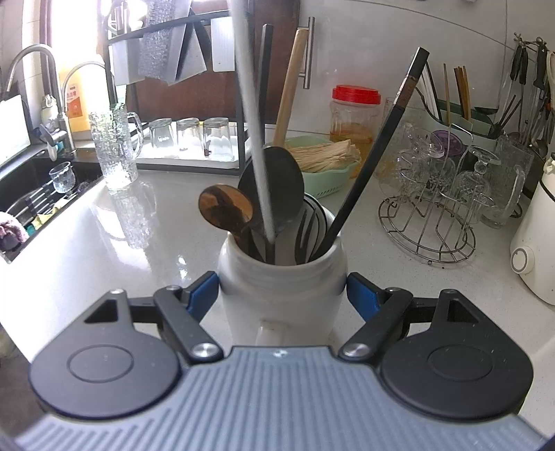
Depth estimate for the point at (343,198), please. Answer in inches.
about 16.5 inches

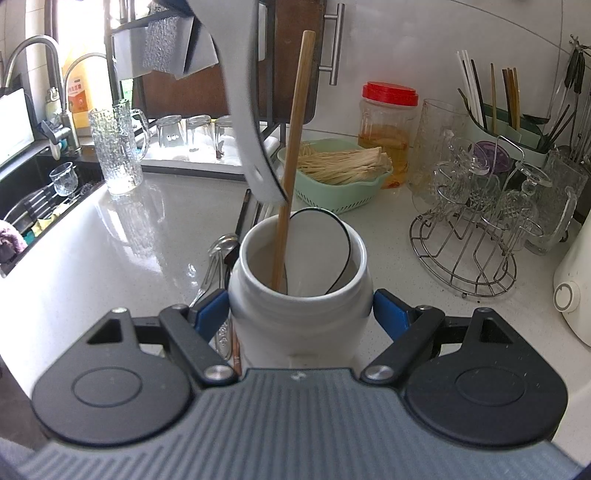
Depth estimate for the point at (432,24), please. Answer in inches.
about 13.3 inches

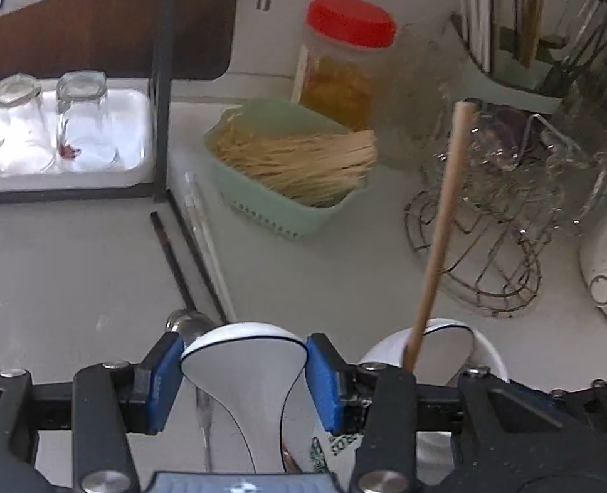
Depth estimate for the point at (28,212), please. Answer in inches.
about 15.0 inches

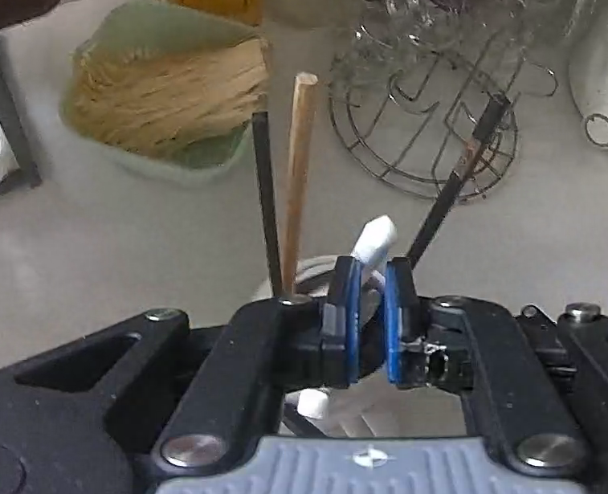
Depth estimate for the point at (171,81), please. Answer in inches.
about 16.1 inches

